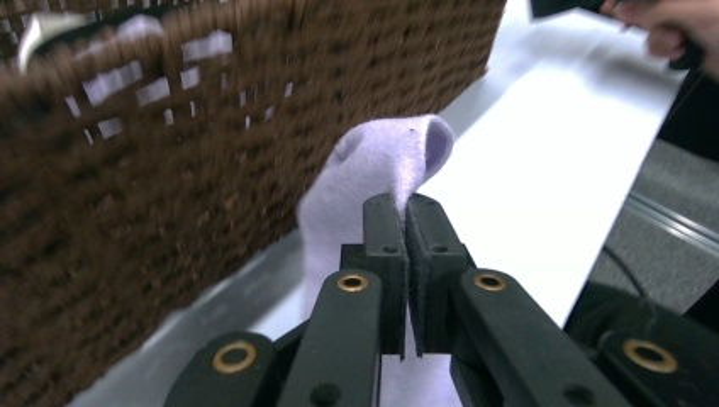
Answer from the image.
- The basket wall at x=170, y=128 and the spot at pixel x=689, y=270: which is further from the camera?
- The spot at pixel x=689, y=270
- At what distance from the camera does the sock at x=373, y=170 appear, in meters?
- 0.119 m
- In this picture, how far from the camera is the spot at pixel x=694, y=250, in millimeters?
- 1104 mm
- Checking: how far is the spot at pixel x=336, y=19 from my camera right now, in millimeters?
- 143 mm
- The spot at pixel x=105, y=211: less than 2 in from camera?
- No
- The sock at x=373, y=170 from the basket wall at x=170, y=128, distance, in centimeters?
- 6.4 cm
